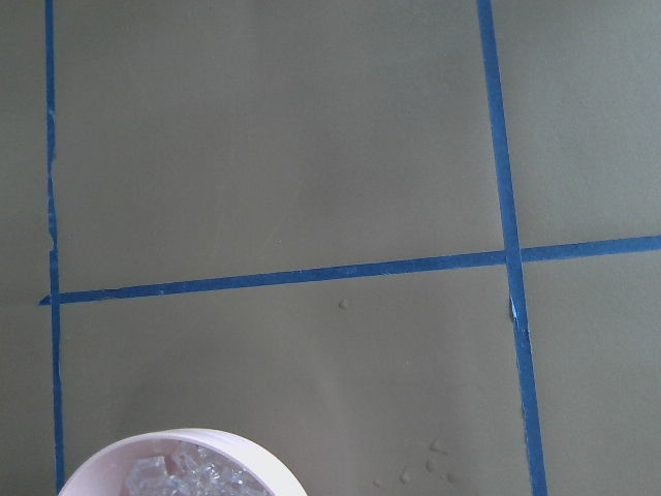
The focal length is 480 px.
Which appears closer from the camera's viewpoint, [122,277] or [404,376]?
[404,376]

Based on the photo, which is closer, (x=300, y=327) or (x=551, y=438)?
(x=551, y=438)

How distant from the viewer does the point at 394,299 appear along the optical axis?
36.6 cm

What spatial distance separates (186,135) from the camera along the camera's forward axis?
42.1cm

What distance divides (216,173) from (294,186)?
0.239 feet

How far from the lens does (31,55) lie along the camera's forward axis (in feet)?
1.54

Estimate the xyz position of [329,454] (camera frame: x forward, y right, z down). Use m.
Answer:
(0.370, -0.001, 0.161)

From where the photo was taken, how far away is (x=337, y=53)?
39.1 cm

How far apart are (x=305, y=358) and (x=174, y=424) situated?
0.13m

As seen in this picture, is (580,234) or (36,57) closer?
(580,234)

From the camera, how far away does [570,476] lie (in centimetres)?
32.8

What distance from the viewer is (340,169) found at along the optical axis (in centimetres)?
38.4

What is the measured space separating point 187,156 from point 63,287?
0.17 metres

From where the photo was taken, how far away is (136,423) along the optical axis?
415 mm

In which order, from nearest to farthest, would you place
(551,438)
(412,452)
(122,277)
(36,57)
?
(551,438), (412,452), (122,277), (36,57)

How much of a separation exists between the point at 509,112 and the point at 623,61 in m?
0.08

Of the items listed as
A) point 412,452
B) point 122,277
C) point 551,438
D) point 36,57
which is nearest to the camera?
point 551,438

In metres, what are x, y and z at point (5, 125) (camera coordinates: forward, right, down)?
(0.473, -0.324, -0.120)

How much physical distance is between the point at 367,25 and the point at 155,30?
19.7 cm

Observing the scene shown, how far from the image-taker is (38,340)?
446 millimetres

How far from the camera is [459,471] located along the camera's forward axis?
346mm

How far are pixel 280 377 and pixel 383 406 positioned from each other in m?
0.09

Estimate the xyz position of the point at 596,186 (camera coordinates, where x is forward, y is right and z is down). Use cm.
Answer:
(33.6, 18.6, -4.2)
